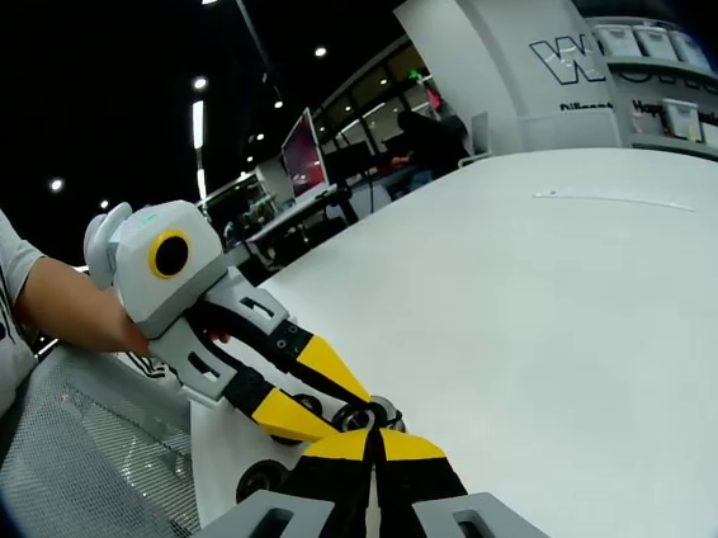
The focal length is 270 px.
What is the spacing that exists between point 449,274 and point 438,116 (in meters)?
2.476

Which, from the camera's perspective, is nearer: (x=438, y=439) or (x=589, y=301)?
(x=438, y=439)

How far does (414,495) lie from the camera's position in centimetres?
5.1

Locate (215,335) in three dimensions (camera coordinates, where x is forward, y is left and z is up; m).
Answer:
(0.192, 0.118, -0.051)

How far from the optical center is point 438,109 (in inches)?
84.21

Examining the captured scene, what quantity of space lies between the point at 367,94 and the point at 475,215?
379.4 cm

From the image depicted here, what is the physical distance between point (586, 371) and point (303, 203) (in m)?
0.675

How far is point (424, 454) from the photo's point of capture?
72mm

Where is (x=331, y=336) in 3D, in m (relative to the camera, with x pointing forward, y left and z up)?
(0.259, 0.027, -0.067)

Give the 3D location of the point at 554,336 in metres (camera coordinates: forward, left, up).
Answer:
(0.137, -0.127, -0.041)

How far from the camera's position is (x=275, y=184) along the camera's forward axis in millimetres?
4727

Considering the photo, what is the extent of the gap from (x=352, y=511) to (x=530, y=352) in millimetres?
144

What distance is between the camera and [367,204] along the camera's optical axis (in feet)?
6.568

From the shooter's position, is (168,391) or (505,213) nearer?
(168,391)

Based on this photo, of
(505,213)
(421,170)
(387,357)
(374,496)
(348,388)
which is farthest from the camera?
(421,170)

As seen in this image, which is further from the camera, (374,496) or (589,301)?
(589,301)

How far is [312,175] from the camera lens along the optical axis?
0.732 metres

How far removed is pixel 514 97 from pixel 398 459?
2.520 metres

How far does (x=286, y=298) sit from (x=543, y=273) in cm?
36.4

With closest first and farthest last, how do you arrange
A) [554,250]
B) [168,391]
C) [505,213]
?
1. [554,250]
2. [168,391]
3. [505,213]

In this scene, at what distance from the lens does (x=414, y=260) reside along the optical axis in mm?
340

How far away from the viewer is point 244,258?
3.244 m

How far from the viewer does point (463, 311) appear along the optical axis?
206mm
